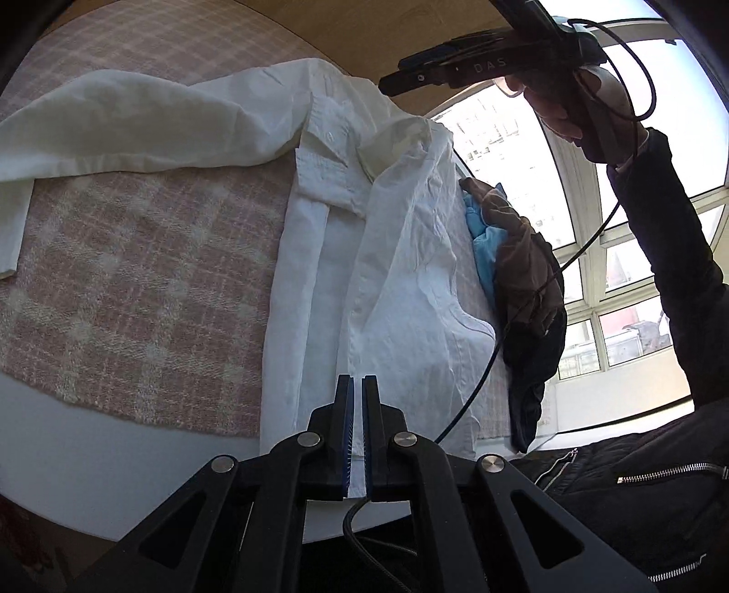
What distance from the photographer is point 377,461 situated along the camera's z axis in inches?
2.84

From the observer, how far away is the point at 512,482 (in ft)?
0.18

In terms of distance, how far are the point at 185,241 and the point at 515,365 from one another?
0.63m

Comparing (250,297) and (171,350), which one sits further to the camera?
(250,297)

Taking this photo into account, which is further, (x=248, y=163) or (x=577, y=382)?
(x=577, y=382)

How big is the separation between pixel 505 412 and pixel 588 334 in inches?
61.72

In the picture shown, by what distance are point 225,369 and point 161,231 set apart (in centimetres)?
8.9

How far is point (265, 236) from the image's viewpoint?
18.7 cm

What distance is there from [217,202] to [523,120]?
831 mm

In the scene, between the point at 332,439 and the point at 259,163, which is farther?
the point at 259,163

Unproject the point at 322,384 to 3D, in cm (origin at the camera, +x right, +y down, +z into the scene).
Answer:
(-2.5, 5.1, 18.5)

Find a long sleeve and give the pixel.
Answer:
(136, 132)

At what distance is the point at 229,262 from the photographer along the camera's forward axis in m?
0.16

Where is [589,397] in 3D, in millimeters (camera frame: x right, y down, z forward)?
(1474, 563, 1291)

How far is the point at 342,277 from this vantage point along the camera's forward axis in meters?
0.23

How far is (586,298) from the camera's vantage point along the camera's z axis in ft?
4.35

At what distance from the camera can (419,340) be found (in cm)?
22.8

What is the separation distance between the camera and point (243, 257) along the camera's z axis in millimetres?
169
